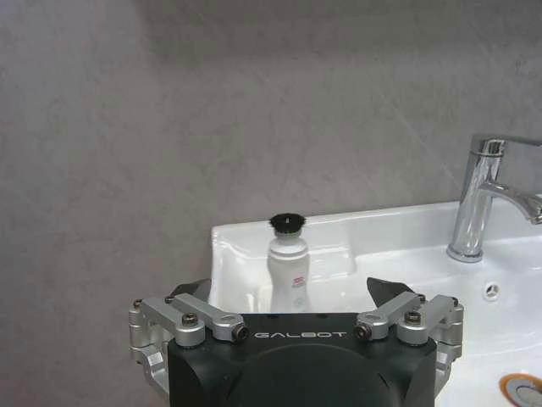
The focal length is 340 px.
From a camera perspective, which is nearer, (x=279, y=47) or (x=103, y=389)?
(x=279, y=47)

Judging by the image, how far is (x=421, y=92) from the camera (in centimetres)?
50.9

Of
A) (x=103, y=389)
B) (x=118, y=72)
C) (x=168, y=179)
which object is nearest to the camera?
(x=118, y=72)

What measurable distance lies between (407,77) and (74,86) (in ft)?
1.55

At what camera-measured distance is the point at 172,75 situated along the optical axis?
0.46 m

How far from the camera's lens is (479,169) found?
18.21 inches

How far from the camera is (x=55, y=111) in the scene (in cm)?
45.1

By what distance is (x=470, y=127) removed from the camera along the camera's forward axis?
0.54 metres

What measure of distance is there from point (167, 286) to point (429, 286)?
0.41 m

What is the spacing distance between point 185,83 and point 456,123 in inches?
16.65

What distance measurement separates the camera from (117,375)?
0.59 m

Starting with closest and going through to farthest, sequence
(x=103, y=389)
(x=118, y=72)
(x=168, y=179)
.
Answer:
(x=118, y=72) → (x=168, y=179) → (x=103, y=389)

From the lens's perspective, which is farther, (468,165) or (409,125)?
(409,125)

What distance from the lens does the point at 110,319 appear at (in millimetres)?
559

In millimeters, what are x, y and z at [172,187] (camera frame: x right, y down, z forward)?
(-150, -30, 503)

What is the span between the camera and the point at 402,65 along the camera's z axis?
0.49 m

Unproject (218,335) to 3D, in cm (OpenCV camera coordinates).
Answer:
(-2.2, 5.2, 13.7)

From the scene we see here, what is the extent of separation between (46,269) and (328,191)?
0.46 meters

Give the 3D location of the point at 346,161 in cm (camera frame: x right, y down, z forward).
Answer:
(11.8, -7.3, 52.7)

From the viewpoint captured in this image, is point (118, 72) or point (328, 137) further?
point (328, 137)

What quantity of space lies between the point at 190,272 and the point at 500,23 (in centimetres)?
61.2

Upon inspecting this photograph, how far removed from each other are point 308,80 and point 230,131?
0.13 m

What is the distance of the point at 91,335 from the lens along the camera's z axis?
56.3 centimetres
